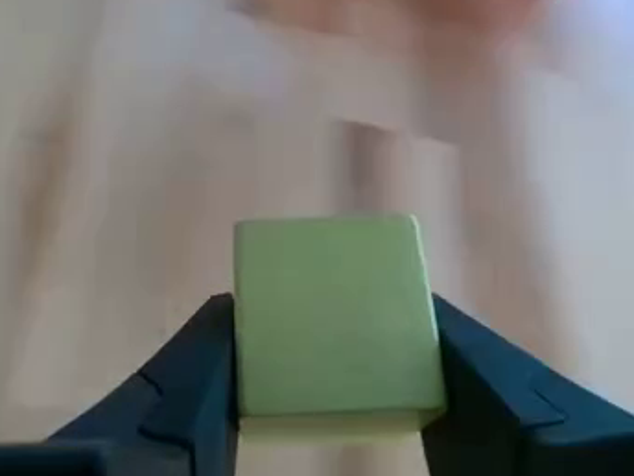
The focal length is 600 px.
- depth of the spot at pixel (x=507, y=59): 26 centimetres.
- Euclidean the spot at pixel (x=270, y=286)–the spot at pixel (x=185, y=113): 13 centimetres.
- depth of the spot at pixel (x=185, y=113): 20 centimetres.
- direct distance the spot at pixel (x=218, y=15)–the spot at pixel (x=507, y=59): 13 centimetres.
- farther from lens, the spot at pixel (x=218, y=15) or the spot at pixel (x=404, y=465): The spot at pixel (x=218, y=15).
